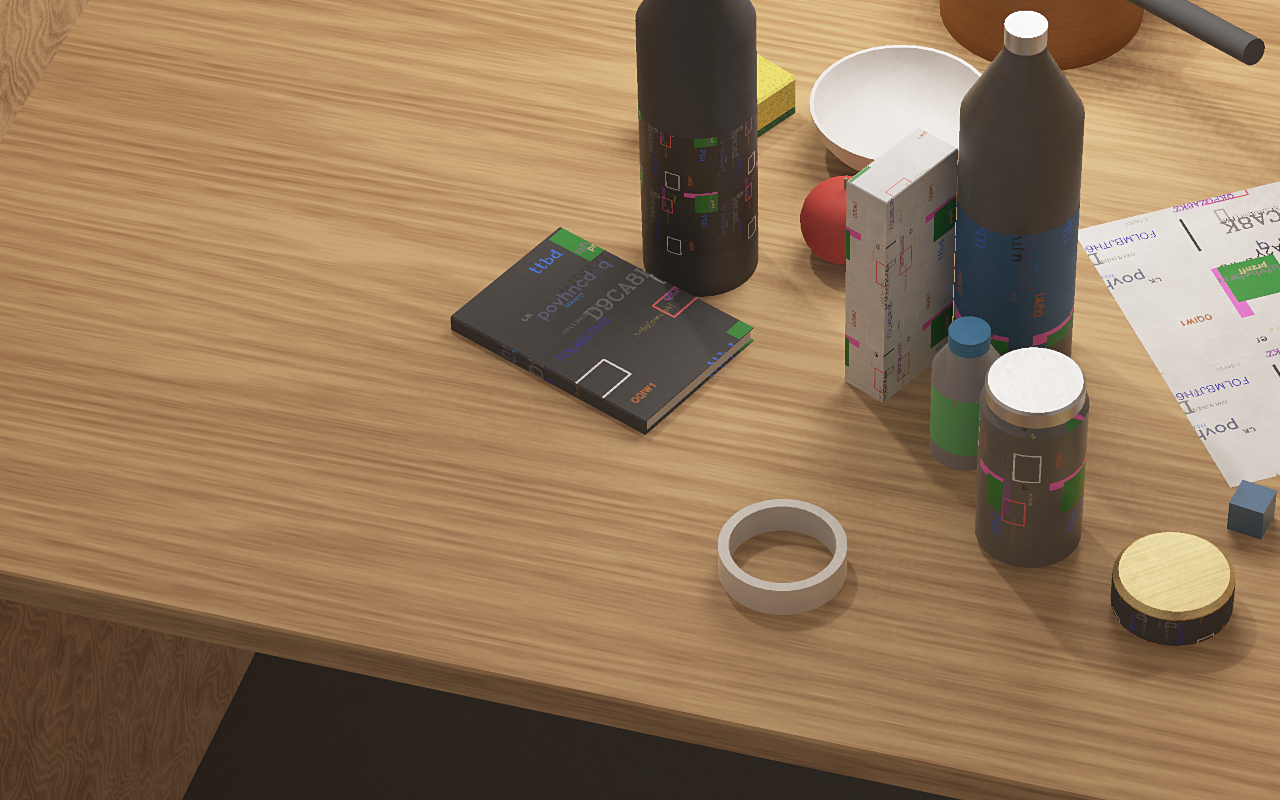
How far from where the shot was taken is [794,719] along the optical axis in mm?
3022

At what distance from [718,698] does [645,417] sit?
27.2 cm

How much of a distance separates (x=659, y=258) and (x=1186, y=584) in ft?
1.672

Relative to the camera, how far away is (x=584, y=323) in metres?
3.299

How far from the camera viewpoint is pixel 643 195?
3.308 m

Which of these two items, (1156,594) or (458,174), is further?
(458,174)

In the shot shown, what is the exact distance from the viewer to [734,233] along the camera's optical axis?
3.305 meters

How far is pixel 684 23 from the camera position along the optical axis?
3172 millimetres

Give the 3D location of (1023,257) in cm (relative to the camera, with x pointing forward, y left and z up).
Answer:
(315.9, -27.4, 10.2)

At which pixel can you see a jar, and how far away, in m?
(1031, 458), 3.039 m

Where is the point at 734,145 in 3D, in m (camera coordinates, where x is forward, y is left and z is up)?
(3.247, -0.069, 0.187)

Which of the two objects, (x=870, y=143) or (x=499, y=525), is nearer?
(x=499, y=525)

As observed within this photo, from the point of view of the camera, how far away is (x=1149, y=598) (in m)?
3.048

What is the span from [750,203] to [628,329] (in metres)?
0.131

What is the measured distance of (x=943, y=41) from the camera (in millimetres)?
3553

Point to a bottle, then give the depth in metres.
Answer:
(959,392), 3.142 metres

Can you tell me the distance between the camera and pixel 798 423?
3.234 m

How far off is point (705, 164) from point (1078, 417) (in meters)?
0.378

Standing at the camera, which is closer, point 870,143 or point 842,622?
point 842,622
